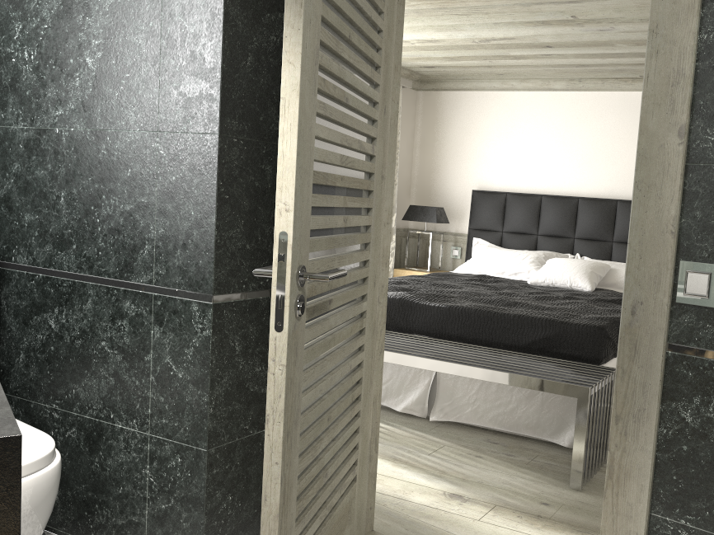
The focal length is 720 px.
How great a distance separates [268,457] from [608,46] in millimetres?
4698

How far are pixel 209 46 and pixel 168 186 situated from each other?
508mm

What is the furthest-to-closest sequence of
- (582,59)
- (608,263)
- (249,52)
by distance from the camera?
(608,263)
(582,59)
(249,52)

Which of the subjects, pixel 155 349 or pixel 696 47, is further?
pixel 155 349

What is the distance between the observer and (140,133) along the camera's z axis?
109 inches

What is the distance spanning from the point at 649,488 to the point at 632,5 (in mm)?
3343

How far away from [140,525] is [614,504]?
5.78 feet

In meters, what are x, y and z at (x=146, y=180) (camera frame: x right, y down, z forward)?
(-0.74, -0.31, 2.76)

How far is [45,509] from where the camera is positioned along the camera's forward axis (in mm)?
2586

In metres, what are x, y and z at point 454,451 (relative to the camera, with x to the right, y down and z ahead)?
(0.57, 1.09, 4.22)

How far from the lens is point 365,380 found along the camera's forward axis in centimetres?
289

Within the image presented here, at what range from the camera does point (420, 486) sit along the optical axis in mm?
3683

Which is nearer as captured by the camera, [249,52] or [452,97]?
[249,52]

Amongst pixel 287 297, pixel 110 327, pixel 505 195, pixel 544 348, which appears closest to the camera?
pixel 287 297

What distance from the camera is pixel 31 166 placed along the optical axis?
3.12m

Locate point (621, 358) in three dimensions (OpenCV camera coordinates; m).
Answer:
(0.83, 0.29, 2.19)

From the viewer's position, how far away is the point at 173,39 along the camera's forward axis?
8.69ft

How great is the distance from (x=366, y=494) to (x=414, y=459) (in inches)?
41.0

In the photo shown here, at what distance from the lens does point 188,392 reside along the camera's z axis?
2.69m

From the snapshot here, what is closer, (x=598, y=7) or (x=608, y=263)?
(x=598, y=7)

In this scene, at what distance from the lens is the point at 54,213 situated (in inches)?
120

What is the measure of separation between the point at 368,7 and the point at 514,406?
9.24 feet

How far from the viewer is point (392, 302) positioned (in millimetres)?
5011
